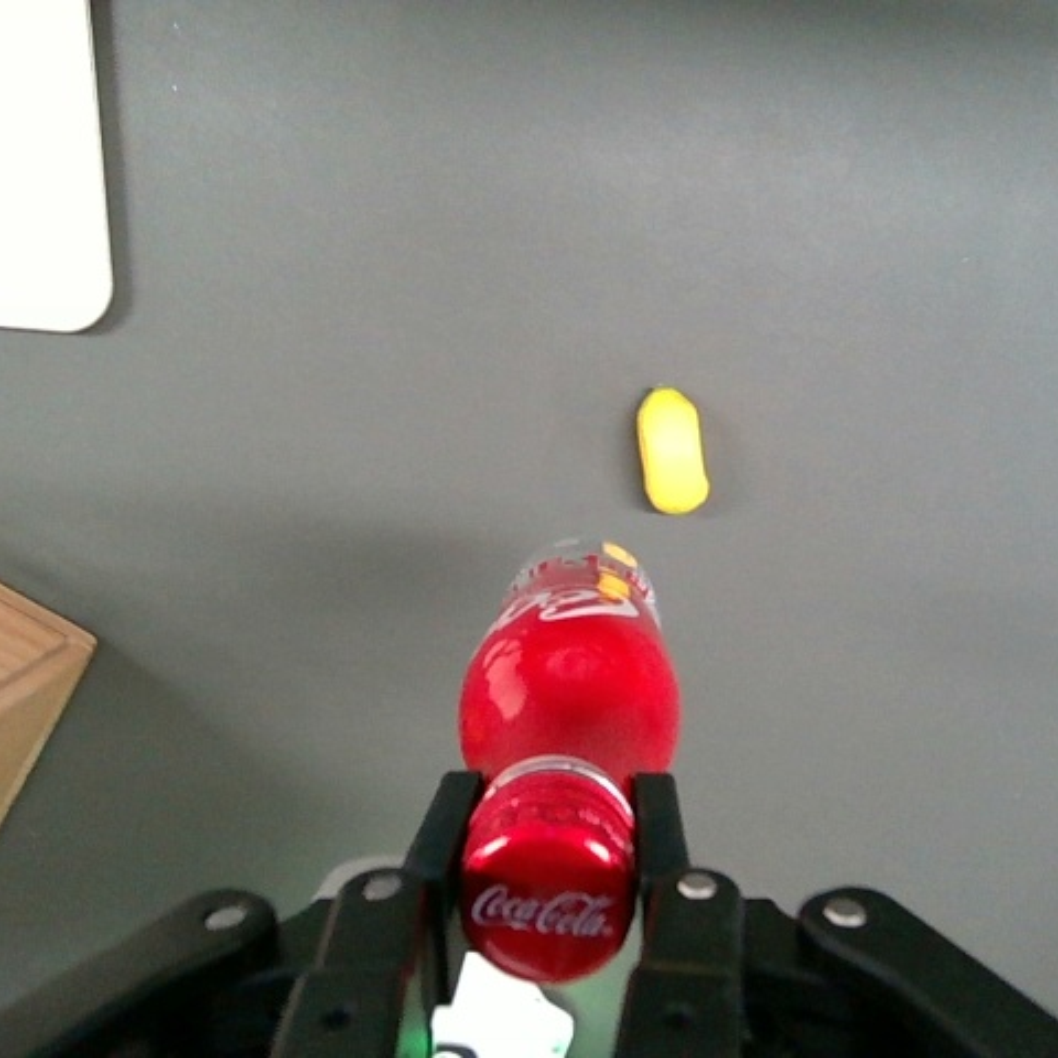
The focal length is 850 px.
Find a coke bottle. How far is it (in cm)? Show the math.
Location: (569, 706)
Opposite edges: (466, 761), (668, 761)
Size in pixels = 668 - 466 = 202 px
Actual size: about 4.2 cm
Depth = focal length * actual size / size in pixels = 850 * 4.2 / 202 = 17.7 cm
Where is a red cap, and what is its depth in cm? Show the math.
Location: (549, 854)
Opposite edges: (547, 757), (547, 981)
Size in pixels = 981 - 757 = 224 px
Actual size: about 3.2 cm
Depth = focal length * actual size / size in pixels = 850 * 3.2 / 224 = 12.1 cm
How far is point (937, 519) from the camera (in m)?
0.63
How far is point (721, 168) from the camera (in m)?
0.56
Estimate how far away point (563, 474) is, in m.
0.61
